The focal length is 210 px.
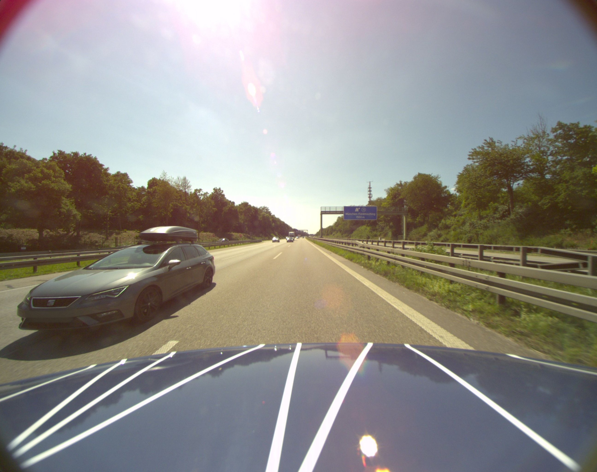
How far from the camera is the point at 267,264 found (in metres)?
12.8

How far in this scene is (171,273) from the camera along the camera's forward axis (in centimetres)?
479

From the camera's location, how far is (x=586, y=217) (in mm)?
22039

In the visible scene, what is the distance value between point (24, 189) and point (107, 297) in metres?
39.8

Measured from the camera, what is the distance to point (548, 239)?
74.0 ft

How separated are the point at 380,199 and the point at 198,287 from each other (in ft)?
249

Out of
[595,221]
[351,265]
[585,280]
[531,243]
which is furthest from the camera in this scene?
[531,243]

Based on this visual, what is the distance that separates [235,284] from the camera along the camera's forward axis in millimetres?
7524

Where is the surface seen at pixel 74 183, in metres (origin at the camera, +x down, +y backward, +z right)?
(-10.24, -39.42, -42.24)

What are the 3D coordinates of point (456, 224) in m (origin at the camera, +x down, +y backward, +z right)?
(-2.49, -38.84, 29.01)

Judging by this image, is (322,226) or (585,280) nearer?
(585,280)

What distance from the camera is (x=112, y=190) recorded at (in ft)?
131

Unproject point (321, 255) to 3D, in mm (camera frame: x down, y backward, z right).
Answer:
(1410, -17020, 1786)

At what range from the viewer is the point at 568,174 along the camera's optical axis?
21731mm

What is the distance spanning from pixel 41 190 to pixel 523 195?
303ft

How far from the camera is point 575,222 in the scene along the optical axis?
22065mm

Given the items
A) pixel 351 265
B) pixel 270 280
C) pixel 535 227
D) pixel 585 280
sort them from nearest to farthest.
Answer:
pixel 585 280, pixel 270 280, pixel 351 265, pixel 535 227

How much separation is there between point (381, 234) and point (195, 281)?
75.2m

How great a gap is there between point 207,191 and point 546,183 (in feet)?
226

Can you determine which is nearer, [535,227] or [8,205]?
[535,227]

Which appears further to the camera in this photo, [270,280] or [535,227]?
[535,227]

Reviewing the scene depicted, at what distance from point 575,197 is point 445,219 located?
70.6 feet

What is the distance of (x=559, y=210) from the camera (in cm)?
2387
